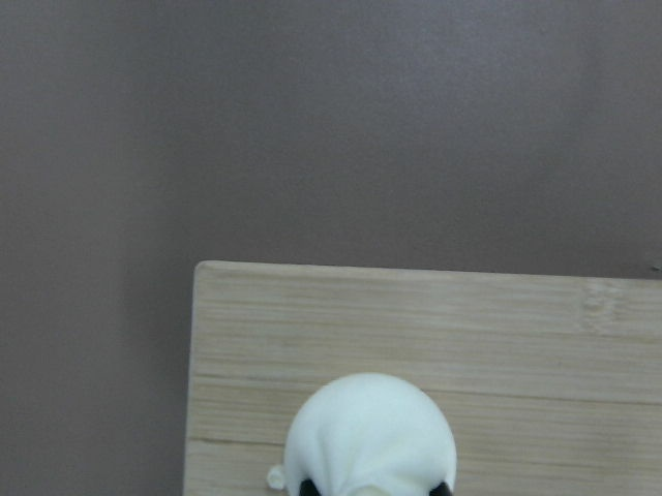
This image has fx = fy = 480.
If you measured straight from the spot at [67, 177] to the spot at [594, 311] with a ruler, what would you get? 20.8 cm
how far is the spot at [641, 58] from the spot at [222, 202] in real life 17.3 cm
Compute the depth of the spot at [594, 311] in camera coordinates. 16.7 cm
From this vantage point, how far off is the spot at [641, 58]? 18.5 cm
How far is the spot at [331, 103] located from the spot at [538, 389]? 13.1 cm
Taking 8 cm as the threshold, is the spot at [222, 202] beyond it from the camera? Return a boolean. True
